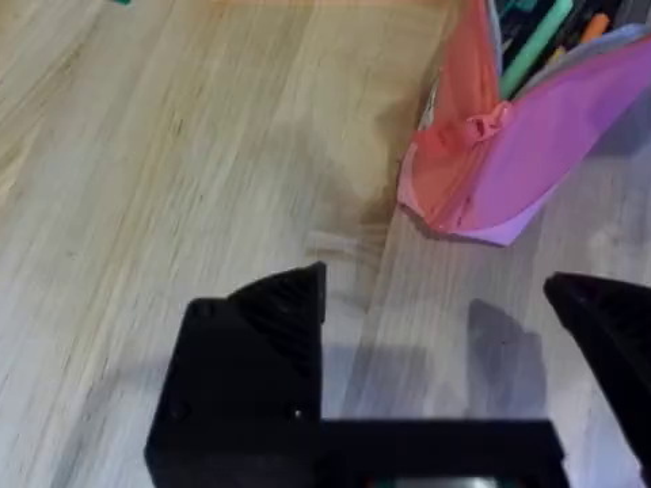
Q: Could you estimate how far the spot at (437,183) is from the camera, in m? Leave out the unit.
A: 0.266
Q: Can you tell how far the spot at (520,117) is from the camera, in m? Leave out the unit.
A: 0.229
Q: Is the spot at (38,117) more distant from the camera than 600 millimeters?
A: No.
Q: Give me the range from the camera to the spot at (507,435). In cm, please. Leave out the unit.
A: 7.8
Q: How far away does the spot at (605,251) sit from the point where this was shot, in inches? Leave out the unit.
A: 12.0
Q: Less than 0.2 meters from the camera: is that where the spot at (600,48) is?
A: No.
